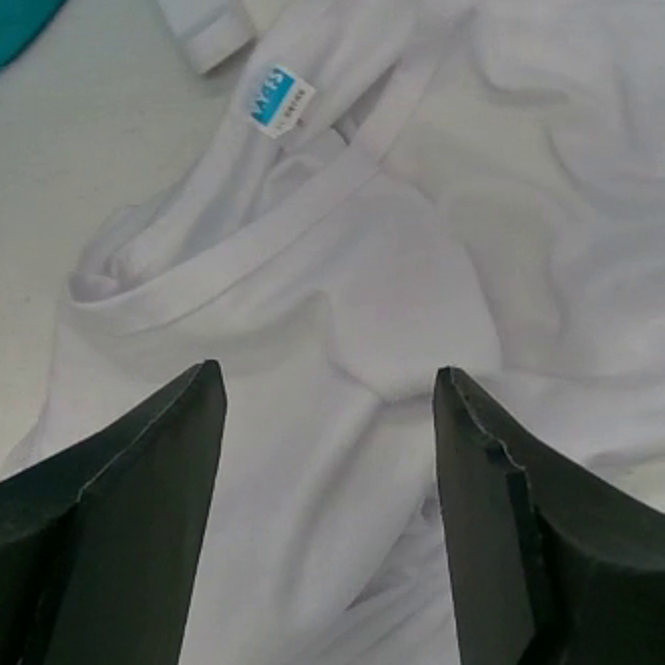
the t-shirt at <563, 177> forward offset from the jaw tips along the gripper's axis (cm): 14.7
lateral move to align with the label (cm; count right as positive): -2.3
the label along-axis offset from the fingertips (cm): 17.2
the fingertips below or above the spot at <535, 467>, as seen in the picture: above
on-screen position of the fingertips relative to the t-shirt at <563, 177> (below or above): below
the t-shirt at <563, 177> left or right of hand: right
